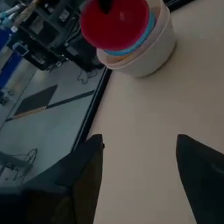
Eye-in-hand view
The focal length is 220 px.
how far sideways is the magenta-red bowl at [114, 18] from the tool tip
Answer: 1.1 in left
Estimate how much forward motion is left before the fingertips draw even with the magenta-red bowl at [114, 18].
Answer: roughly 9.8 in
